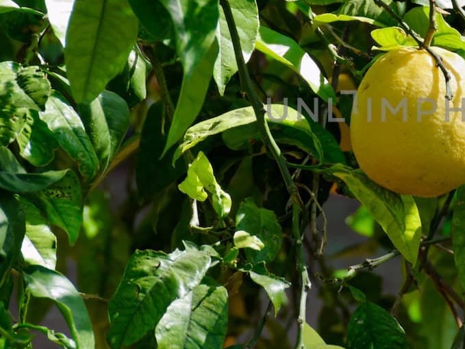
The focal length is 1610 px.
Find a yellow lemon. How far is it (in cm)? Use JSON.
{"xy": [420, 123], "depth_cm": 108.6}
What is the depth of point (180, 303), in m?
1.059
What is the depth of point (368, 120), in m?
1.121
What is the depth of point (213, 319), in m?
1.067
